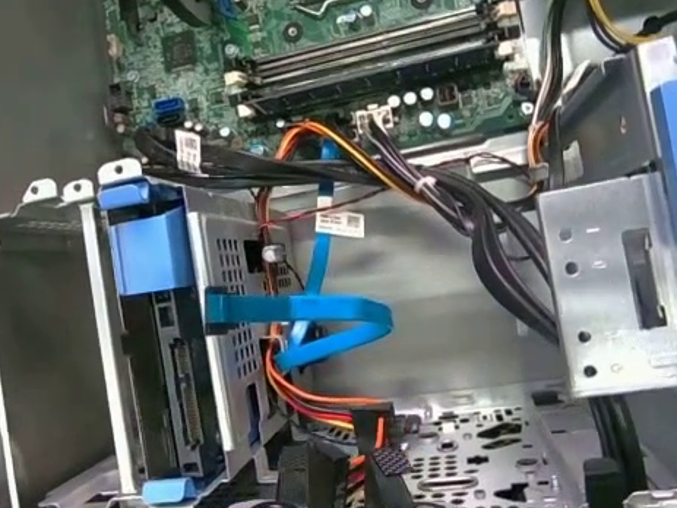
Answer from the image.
Which is nearer in depth, the spot at (487, 413) or the spot at (187, 306)?
Options: the spot at (187, 306) | the spot at (487, 413)
the spot at (187, 306)

How far off is the spot at (445, 144) from the spot at (503, 453)?
Options: 67 mm | 105 mm | 165 mm | 258 mm
165 mm

How distant is the spot at (187, 306) from the spot at (170, 164)?
Options: 150 mm | 105 mm
105 mm

Please determine whether the spot at (370, 346) is closer to the camera than the spot at (170, 164).
Options: Yes | No
No

I need to know: is the spot at (445, 144) nearer the camera than the spot at (503, 453) is?
Options: Yes | No
No

how far away is the spot at (44, 44) from the camera in this shot
Options: 293 mm | 493 mm
293 mm

how far between the spot at (370, 346) and the spot at (44, 44)
Options: 246 mm | 134 mm
246 mm

